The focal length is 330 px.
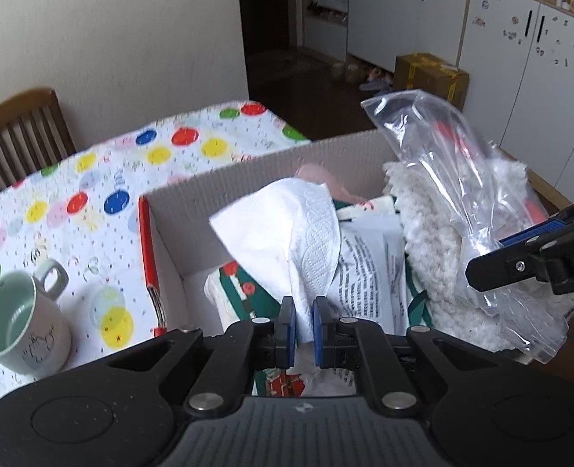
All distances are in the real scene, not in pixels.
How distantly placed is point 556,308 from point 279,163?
0.22 metres

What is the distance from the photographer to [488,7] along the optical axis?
112.2cm

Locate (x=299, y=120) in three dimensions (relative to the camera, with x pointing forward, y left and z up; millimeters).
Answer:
(1866, -67, 662)

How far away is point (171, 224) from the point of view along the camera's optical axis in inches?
10.11

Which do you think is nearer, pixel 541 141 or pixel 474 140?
pixel 474 140

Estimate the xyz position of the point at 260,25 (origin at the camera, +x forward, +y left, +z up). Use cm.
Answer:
(243.1, 25.0, 178.0)

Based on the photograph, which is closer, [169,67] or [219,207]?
[219,207]

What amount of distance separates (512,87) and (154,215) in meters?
1.74

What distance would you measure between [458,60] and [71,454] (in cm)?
198.1

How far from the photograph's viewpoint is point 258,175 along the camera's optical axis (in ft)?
0.84

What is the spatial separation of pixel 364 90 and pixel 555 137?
1341mm

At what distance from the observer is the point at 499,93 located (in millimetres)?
1332

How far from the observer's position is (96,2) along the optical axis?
2.374ft

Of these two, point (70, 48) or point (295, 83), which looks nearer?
point (70, 48)

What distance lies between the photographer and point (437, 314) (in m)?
0.20

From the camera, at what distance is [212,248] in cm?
29.2

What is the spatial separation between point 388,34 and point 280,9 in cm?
117.0

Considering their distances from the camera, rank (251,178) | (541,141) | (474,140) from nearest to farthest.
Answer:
(474,140), (251,178), (541,141)

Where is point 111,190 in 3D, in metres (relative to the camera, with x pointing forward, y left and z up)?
(0.400, 0.239, 0.057)

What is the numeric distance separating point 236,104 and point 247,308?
1.467ft

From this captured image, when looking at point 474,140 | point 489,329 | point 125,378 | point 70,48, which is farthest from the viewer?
point 70,48

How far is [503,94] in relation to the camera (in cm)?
130.7

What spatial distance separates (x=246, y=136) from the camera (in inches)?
18.19
